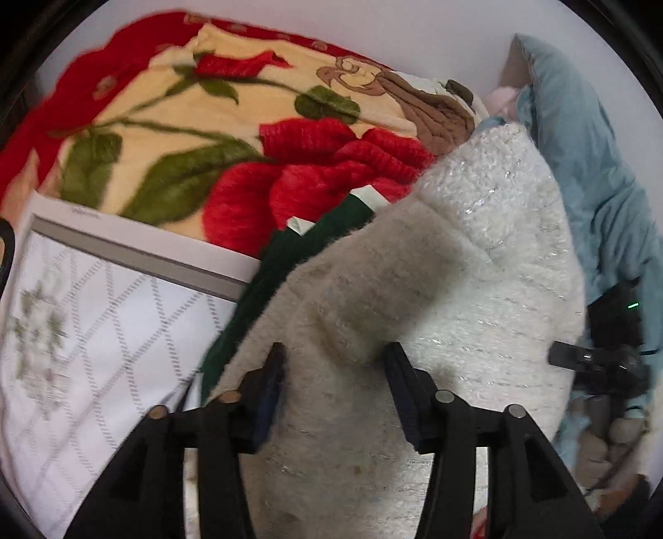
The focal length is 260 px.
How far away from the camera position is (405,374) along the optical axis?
0.281 feet

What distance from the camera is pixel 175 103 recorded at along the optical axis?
10.63 inches

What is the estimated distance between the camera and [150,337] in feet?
0.66

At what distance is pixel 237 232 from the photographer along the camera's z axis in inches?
10.47

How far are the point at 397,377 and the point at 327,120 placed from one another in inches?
16.12

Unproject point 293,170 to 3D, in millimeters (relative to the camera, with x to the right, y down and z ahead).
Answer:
(-52, -147, 311)

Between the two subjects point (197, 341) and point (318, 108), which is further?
point (318, 108)

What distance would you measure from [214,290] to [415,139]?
0.46 m

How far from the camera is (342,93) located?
405mm

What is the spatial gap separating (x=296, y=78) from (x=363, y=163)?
0.787ft

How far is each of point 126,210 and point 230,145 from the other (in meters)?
0.16

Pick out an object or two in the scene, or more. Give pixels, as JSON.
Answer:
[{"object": "dark green garment", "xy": [290, 265]}, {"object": "cream sweater", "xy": [448, 290]}]

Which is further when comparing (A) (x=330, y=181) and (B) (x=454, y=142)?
(B) (x=454, y=142)

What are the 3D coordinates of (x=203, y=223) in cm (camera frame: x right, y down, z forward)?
(-14.5, -6.5, 25.3)

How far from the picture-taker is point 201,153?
0.27 m

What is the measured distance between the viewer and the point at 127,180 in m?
0.22

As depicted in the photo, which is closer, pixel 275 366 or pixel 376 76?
pixel 275 366

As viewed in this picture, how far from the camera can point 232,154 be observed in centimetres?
28.7
